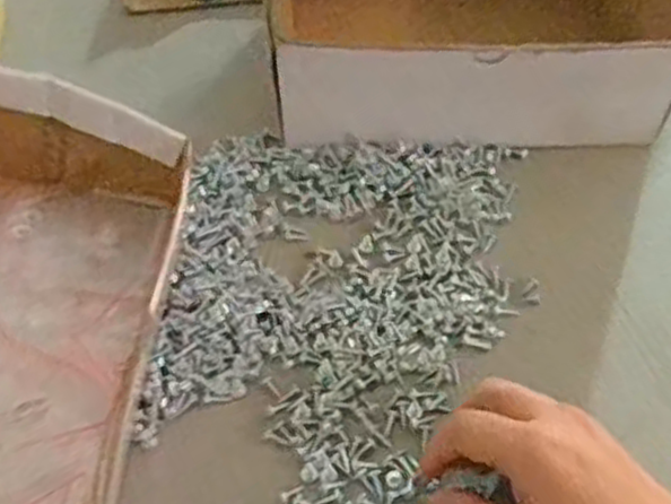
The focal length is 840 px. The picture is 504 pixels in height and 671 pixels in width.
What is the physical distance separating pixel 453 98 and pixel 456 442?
0.836ft

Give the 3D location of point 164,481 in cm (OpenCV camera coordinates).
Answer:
(-8.5, 11.6, 42.6)

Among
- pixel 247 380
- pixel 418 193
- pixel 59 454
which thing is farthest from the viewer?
pixel 418 193

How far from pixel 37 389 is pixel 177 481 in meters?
0.083

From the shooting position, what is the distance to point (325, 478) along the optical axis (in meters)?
0.418

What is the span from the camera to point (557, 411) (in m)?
0.367

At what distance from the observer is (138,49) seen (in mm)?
602

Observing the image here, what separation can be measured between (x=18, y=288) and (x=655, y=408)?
1.134ft

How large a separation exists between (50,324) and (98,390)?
1.76 inches

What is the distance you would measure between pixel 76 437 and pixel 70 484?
2.3cm

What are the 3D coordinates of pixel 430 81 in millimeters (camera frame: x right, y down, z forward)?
(62, -109, 540)

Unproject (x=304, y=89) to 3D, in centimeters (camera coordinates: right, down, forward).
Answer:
(-1.8, -10.1, 53.2)

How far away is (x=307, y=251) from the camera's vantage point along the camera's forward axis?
504 mm

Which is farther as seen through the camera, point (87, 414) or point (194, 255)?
point (194, 255)

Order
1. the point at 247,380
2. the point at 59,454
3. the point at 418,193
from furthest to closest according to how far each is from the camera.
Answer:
the point at 418,193 > the point at 247,380 > the point at 59,454

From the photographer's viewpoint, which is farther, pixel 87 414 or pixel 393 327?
pixel 393 327

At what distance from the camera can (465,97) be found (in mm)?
545

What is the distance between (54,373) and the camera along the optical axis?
0.431 metres

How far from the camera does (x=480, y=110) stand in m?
0.548

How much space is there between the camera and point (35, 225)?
0.475m

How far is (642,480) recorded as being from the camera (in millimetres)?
350

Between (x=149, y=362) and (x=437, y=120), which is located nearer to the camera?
(x=149, y=362)

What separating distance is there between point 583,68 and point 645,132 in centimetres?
6.0
